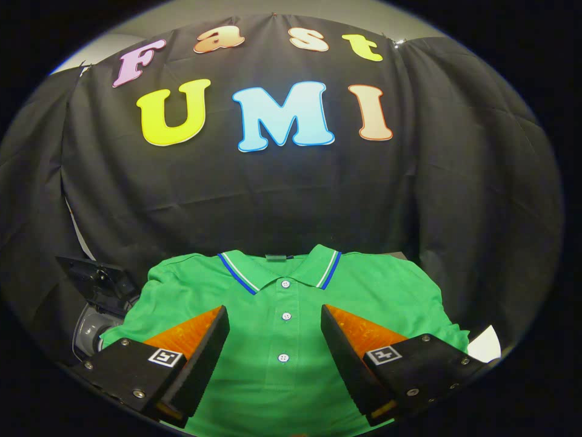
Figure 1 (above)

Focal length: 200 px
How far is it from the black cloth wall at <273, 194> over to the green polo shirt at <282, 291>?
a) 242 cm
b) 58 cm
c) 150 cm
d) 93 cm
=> b)
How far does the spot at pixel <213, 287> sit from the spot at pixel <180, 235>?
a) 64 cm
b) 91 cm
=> a)
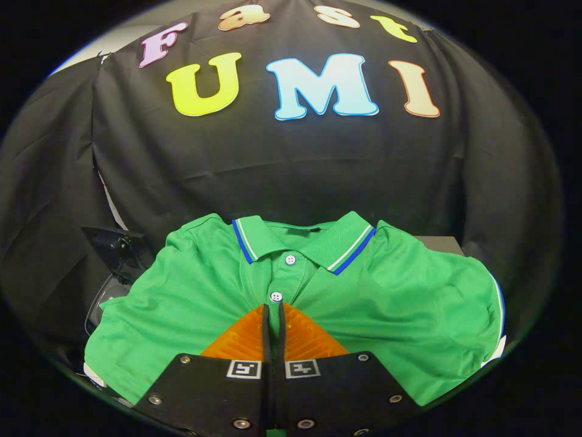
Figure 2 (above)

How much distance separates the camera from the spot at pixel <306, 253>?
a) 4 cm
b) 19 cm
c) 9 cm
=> b)
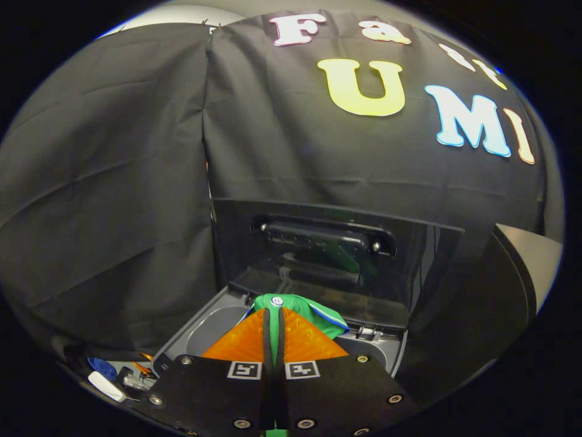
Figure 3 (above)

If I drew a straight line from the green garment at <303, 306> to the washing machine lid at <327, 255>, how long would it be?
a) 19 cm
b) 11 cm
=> b)
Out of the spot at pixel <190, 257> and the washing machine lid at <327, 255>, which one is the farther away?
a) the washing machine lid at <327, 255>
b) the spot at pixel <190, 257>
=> b)
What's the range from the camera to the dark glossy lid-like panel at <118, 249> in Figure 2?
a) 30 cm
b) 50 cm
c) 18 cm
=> a)
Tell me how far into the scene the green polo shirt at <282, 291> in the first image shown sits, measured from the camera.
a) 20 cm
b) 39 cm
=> a)
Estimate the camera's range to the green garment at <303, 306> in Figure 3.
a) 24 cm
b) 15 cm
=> b)
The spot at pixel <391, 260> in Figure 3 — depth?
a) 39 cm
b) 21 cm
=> b)
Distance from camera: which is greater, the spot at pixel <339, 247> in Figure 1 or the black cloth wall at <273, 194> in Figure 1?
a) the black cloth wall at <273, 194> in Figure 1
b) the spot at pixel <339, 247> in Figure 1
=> b)
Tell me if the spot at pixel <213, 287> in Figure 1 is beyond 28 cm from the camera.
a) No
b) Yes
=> a)
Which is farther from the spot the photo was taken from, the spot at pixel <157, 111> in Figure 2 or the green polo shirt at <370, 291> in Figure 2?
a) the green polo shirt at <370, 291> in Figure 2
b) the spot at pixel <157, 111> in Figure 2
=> b)
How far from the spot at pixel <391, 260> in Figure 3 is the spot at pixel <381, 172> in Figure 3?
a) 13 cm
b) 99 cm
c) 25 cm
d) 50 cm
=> d)
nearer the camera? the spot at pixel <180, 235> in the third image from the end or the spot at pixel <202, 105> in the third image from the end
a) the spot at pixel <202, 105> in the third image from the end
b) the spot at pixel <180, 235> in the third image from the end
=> a)
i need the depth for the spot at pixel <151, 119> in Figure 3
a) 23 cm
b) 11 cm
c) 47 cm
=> c)
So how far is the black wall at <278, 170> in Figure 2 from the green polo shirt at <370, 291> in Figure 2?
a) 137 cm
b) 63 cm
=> b)
